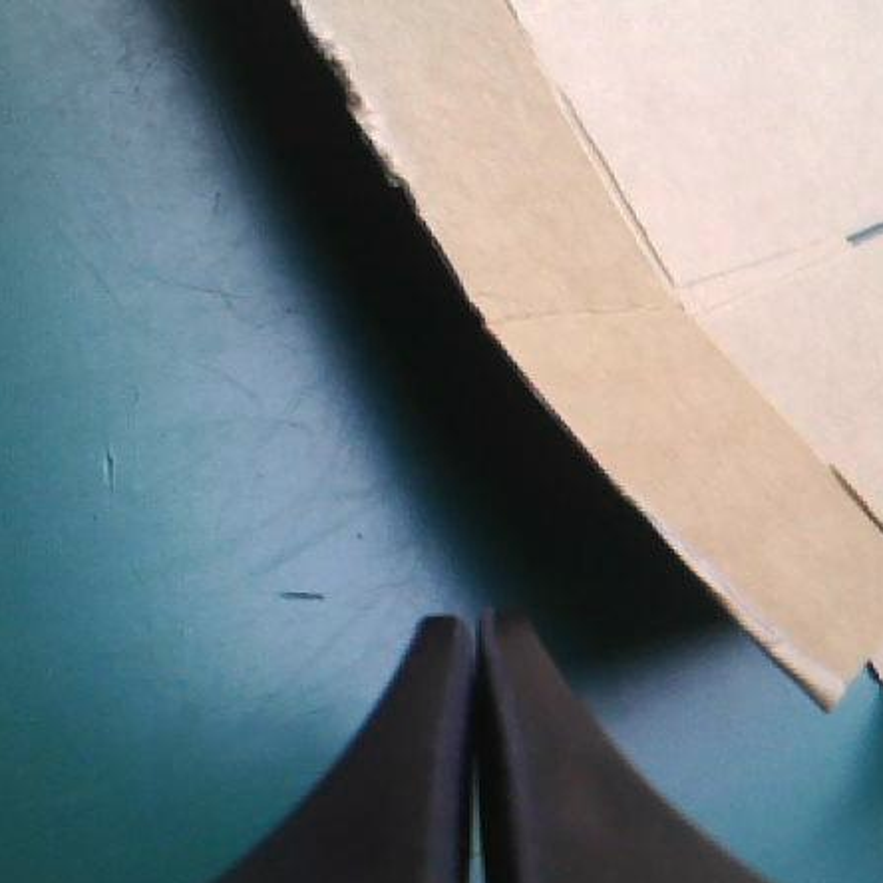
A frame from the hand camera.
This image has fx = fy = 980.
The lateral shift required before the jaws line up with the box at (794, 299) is 8.9 cm to the right.
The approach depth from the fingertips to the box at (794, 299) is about 16.3 cm.
